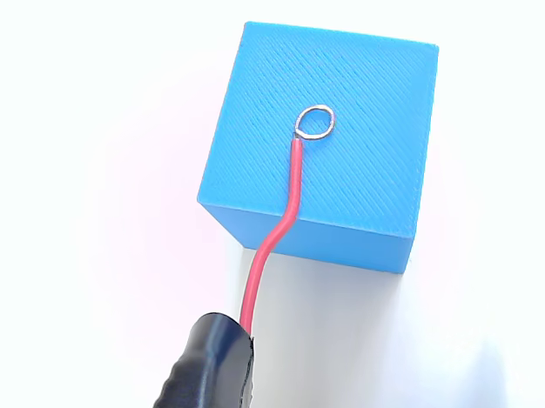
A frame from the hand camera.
<question>is pixel 528,44 more distant from the lens than pixel 503,360</question>
<answer>yes</answer>
<question>How far is pixel 381,285 from where the picture was taken?</question>
<answer>Depth: 7.0 in.</answer>
<question>depth of pixel 147,213</question>
<answer>Maybe 7.8 in.</answer>
<question>What's the z-distance of pixel 482,113 from the camera?</question>
<answer>I'd estimate 7.4 in.</answer>
<question>What is the distance between the camera and pixel 173,129?</question>
<answer>It's 8.1 in away.</answer>
